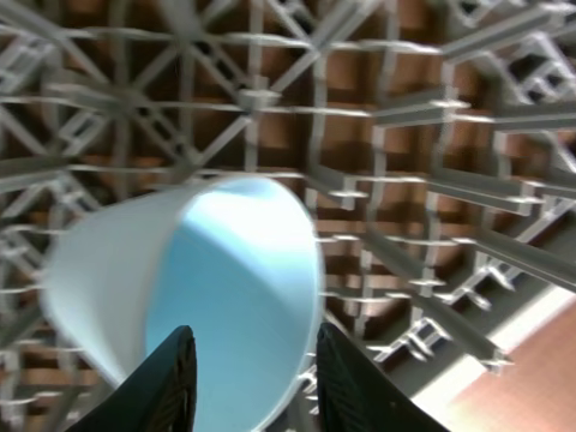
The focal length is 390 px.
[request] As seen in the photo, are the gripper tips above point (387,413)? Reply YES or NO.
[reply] YES
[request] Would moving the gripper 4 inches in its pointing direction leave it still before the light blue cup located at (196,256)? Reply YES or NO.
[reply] NO
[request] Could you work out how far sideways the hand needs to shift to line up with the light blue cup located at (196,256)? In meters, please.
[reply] 0.021 to the left
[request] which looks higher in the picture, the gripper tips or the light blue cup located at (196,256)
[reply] the light blue cup located at (196,256)
